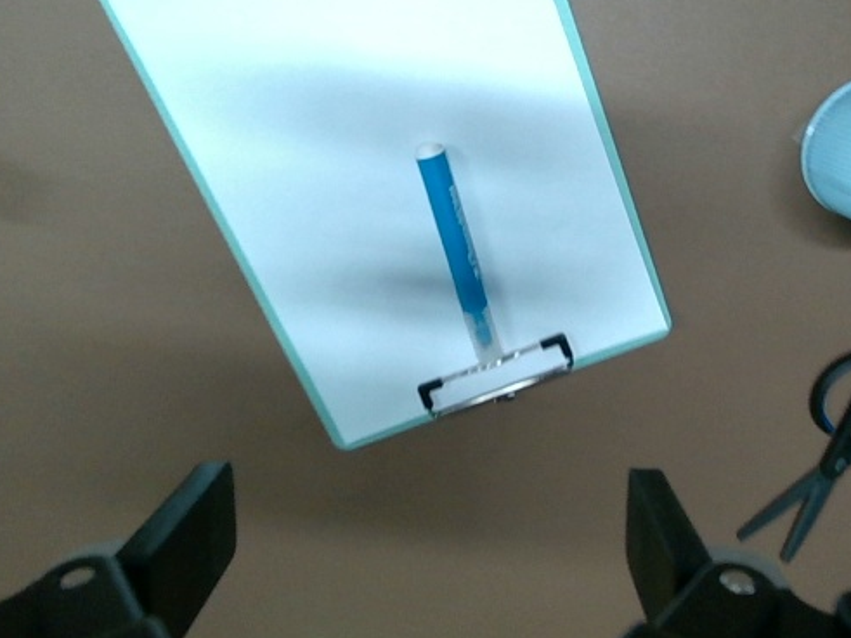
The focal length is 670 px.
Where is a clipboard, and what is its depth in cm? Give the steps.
Pixel: (359, 7)
Edge pixels: (205, 198), (585, 60)
Apparent span = √((585 - 205)² + (198 - 60)²) = 404 px
True span ≈ 22.2 cm
Depth = focal length × true span / apparent span = 670 × 22.2 / 404 = 36.8 cm
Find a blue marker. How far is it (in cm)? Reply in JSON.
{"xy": [435, 172], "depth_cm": 35.9}
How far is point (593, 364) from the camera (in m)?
0.414
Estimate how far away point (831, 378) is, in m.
0.417
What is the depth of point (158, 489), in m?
0.429
